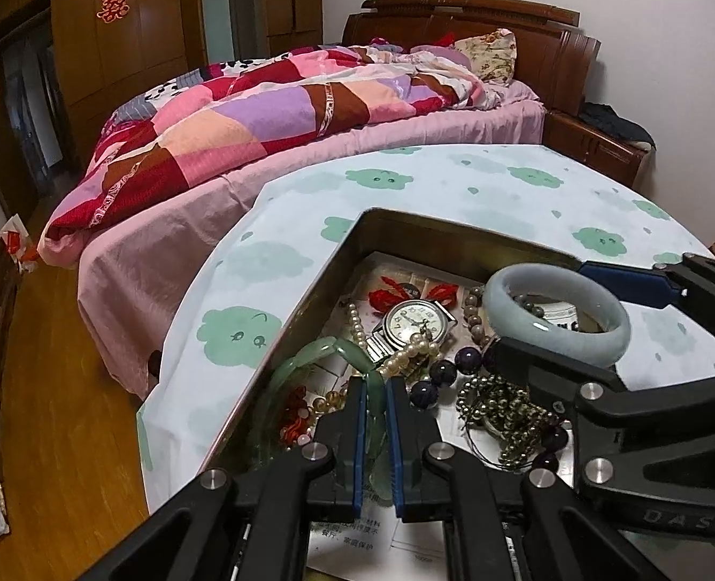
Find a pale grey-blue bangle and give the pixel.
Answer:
[561,331]

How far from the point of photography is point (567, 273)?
5.55 inches

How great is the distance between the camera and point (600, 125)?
1100mm

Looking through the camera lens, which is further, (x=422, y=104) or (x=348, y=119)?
(x=422, y=104)

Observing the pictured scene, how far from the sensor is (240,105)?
719mm

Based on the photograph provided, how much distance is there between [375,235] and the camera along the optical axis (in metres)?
0.22

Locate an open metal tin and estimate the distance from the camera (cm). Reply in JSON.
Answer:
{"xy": [310, 302], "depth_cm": 15.1}

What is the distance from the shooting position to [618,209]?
0.29m

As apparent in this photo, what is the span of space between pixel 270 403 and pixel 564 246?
0.881ft

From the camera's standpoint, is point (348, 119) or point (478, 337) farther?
point (348, 119)

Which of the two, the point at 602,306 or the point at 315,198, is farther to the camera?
the point at 315,198

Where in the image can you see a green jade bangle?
(310, 355)

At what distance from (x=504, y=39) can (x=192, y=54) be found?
2.49 metres

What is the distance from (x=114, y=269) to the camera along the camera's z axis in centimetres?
56.7

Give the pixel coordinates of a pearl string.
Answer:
(412, 352)

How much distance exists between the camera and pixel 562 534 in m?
0.04

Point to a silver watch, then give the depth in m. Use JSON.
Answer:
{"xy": [414, 320], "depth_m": 0.177}

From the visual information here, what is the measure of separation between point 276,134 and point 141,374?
70.1 centimetres

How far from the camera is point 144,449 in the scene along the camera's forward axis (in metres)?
0.15

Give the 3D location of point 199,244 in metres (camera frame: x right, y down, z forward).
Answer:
(-0.356, -0.105, 0.679)

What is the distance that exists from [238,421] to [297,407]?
0.112 ft

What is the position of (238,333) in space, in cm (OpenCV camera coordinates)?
(-7.1, 2.5, 18.5)
